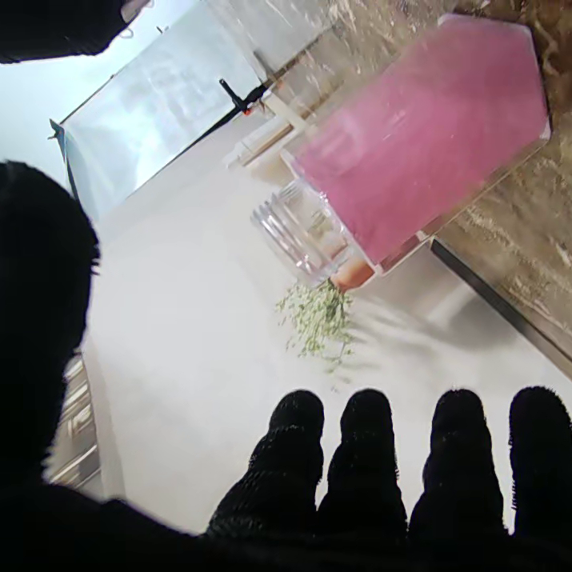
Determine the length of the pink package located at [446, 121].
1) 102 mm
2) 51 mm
1)
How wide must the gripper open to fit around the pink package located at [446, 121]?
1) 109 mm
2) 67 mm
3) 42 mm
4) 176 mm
2)
